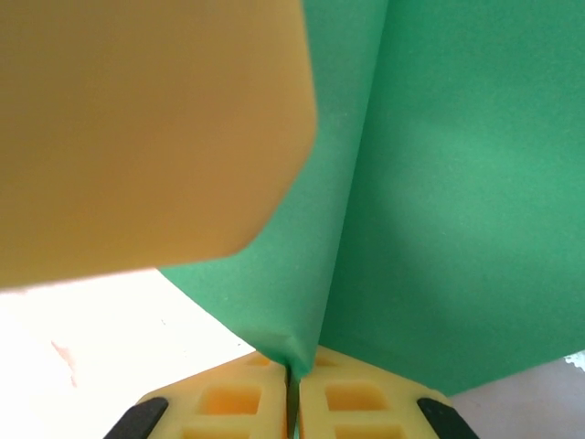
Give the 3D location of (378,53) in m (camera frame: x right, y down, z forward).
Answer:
(0.024, -0.048, 0.101)

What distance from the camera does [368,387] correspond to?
69 mm

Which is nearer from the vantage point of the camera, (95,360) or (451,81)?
(451,81)

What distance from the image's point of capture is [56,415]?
148 millimetres

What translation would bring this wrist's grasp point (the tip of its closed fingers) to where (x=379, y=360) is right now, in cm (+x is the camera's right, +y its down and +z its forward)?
(2.4, 0.4, 1.0)

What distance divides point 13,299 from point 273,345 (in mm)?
151

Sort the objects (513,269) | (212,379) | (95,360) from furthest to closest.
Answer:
1. (95,360)
2. (513,269)
3. (212,379)

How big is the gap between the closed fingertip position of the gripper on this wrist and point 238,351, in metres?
0.033

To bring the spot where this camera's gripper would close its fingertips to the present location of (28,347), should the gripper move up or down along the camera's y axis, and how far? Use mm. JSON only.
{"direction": "down", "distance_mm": 20}

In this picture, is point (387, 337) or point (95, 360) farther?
point (95, 360)

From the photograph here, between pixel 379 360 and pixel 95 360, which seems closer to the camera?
pixel 379 360

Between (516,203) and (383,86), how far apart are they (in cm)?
4.7

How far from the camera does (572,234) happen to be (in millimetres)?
87

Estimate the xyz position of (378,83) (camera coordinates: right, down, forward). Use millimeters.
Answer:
(24, -39, 101)

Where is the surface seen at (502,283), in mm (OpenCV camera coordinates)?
(54, 15, 92)

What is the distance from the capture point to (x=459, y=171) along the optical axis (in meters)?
0.095

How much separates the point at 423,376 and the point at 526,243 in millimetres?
45

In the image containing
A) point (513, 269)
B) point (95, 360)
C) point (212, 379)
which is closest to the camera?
point (212, 379)

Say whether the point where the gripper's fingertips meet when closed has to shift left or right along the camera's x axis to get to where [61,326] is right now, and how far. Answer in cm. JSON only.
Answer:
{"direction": "left", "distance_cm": 9.9}

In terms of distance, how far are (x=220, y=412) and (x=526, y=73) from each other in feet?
0.353

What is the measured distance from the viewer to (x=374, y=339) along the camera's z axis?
0.104m

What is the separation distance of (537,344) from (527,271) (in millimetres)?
18

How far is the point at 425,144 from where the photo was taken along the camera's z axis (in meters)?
0.098

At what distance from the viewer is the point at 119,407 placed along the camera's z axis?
0.136m

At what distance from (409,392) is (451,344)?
1.52 inches

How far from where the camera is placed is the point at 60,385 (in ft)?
0.487

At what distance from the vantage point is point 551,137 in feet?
0.290
